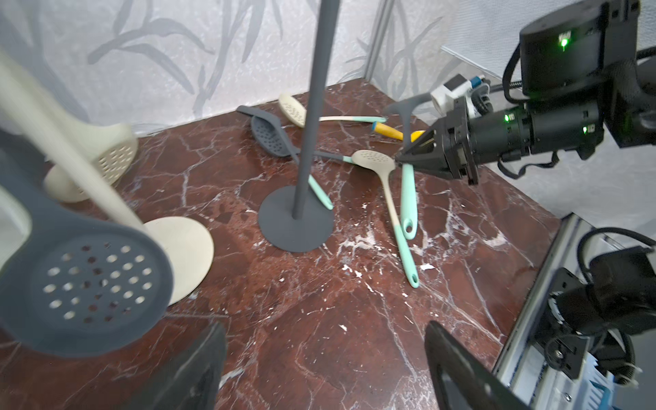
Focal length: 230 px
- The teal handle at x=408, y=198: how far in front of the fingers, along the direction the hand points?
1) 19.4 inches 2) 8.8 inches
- 2
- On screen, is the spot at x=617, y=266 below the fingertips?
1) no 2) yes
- 1
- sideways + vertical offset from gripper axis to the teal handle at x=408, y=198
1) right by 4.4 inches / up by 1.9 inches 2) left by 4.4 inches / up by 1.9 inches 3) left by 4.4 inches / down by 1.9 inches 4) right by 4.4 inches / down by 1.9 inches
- 4
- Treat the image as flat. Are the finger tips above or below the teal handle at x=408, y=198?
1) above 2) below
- 2
